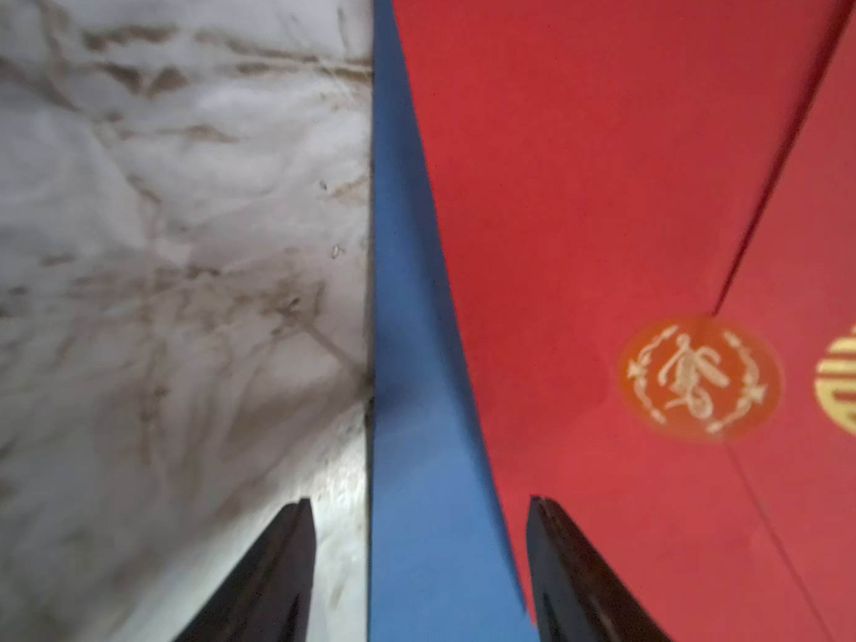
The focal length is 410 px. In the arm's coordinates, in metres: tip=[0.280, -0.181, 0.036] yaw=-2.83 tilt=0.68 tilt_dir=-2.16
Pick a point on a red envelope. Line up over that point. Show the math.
Red envelope: pixel (850, 520)
Spot straight below the gripper: (373, 470)
Offset right in the picture ≈ 0.123 m
Offset up in the picture ≈ -0.019 m
Picture right, in the arm's axes = (cos(yaw), sin(yaw)) = (cos(-2.83), sin(-2.83)) = (-0.952, -0.307)
Picture up, in the arm's axes = (-sin(yaw), cos(yaw)) = (0.307, -0.952)
Move = offset right × picture right + offset up × picture up = 0.123 × (-0.952, -0.307) + (-0.019) × (0.307, -0.952) = (-0.123, -0.020) m
Goal = tip + move = (0.280, -0.181) + (-0.123, -0.020) = (0.157, -0.201) m
Distance to move = √((-0.123)² + (-0.020)²) = 0.125 m
Lined up already (within 0.02 m)? 0.125 ≥ 0.02, so no
